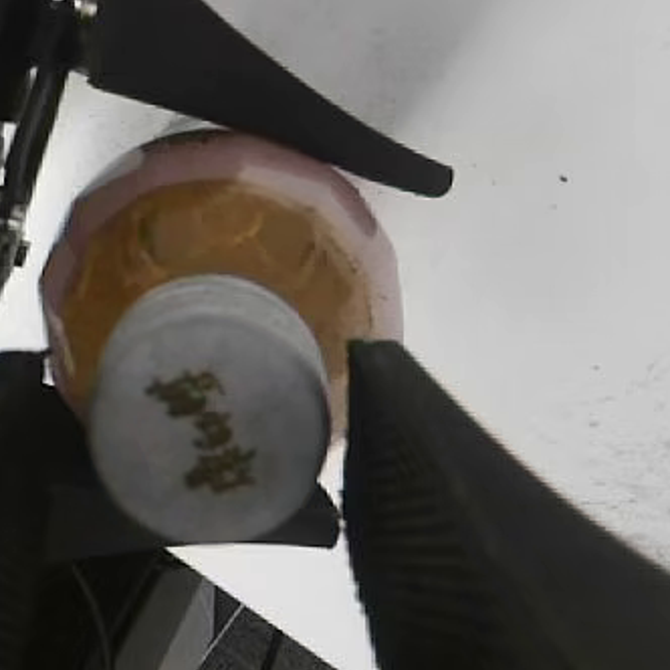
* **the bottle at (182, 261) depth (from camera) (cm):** 14
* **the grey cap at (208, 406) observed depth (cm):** 11
